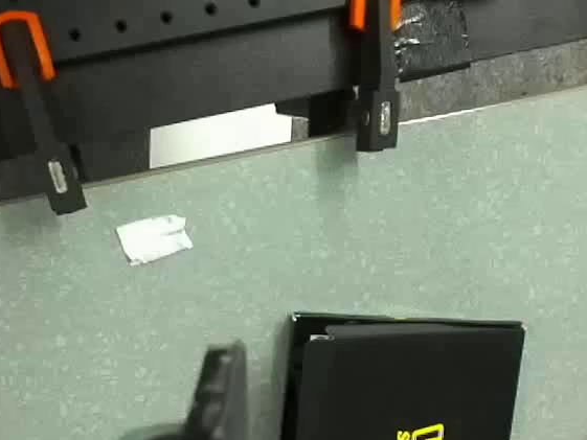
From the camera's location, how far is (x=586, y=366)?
0.546 meters

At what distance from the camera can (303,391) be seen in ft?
1.481

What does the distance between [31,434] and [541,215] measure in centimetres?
36.0

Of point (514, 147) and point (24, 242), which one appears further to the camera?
point (514, 147)

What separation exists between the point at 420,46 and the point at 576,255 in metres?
0.180

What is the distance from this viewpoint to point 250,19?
0.451 meters

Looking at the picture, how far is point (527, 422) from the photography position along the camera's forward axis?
0.541 m

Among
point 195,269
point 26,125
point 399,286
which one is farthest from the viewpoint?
point 399,286

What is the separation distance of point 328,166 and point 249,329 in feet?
0.377

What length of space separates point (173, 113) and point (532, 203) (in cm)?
24.3

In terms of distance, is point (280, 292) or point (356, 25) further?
point (280, 292)

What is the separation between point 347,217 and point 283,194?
4.5 cm

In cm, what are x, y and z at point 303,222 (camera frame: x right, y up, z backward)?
(0.7, -0.2, -48.6)

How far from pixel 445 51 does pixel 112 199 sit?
0.229m

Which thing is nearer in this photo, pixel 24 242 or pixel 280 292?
pixel 24 242

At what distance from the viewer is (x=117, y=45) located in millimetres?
435

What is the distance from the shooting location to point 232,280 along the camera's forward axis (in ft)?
1.580

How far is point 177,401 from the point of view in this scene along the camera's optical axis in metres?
0.486

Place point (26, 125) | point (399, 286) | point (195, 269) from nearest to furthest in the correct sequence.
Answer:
1. point (26, 125)
2. point (195, 269)
3. point (399, 286)

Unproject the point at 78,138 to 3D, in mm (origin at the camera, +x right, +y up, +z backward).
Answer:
(-124, 47, -449)

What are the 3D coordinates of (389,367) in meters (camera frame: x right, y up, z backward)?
(0.059, -0.091, -0.465)

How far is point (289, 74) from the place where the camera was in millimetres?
471

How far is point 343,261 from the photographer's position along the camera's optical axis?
0.495 metres
